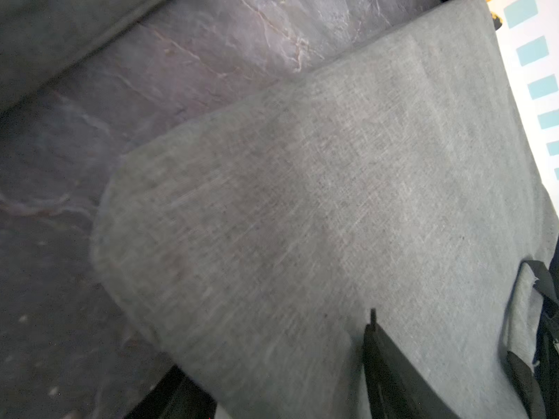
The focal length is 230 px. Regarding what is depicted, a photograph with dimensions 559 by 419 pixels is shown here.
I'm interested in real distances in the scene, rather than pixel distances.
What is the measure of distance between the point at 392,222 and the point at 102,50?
13.6 centimetres

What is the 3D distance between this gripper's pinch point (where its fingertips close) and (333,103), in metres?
0.10

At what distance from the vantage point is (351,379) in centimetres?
9.9

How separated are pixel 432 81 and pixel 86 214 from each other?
0.20 meters

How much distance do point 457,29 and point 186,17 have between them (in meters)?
0.22

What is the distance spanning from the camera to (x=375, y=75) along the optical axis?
127 millimetres

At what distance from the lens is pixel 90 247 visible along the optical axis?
79mm

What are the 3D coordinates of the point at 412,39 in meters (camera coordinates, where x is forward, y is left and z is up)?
(0.150, -0.090, 0.107)

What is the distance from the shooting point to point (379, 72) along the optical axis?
0.424 ft

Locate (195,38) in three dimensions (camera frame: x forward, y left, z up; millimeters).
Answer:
(101, 36, 69)

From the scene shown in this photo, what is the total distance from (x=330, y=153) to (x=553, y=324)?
0.42 metres

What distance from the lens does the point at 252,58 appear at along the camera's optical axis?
0.376 feet

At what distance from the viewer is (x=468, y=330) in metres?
0.15

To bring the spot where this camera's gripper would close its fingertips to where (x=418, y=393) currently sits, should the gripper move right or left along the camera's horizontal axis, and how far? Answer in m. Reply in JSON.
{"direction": "right", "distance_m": 0.031}

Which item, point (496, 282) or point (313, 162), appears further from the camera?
point (496, 282)

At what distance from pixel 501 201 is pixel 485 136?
0.191ft

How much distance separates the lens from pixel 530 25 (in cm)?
31.6

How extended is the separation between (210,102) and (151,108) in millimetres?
23

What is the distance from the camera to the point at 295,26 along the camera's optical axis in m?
0.13

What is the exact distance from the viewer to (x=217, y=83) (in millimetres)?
105

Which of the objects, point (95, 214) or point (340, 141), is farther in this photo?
point (340, 141)

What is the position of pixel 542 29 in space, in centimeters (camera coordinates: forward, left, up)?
(31.2, -38.0, 24.3)

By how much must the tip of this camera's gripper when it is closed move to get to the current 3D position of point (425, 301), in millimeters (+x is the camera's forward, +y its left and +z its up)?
(27, -74, 2)

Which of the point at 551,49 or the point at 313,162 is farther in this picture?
the point at 551,49

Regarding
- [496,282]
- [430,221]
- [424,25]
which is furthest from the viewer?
[496,282]

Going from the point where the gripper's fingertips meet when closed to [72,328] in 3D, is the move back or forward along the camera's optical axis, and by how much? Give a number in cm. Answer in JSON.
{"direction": "back", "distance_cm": 1.9}

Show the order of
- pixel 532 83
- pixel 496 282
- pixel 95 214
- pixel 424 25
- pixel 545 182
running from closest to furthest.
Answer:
pixel 95 214 → pixel 424 25 → pixel 496 282 → pixel 532 83 → pixel 545 182
